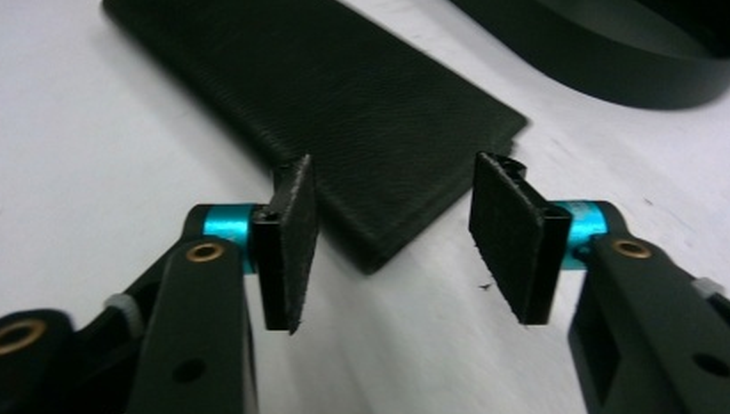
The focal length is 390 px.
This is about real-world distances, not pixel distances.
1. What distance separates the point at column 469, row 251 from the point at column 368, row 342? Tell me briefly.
4.9 cm
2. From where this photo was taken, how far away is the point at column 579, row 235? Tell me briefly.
About 7.8 cm.
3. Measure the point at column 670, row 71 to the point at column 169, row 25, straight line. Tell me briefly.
Approximately 23.4 cm.
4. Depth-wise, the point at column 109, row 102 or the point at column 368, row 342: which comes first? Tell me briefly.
That would be the point at column 368, row 342.
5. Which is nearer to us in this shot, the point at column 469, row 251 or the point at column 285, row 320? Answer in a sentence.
The point at column 285, row 320 is closer to the camera.
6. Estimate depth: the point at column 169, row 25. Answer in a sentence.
The camera is 17.3 cm from the point at column 169, row 25.
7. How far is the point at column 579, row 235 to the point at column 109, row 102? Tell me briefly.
Estimated: 18.5 cm.
